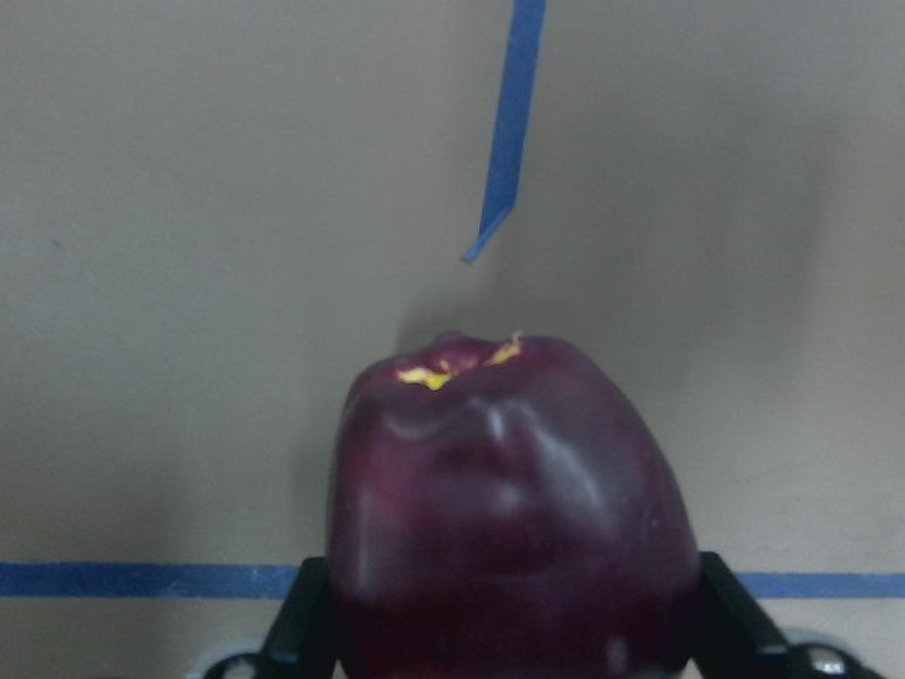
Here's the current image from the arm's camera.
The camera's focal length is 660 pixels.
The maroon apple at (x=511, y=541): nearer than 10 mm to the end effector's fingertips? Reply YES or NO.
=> NO.
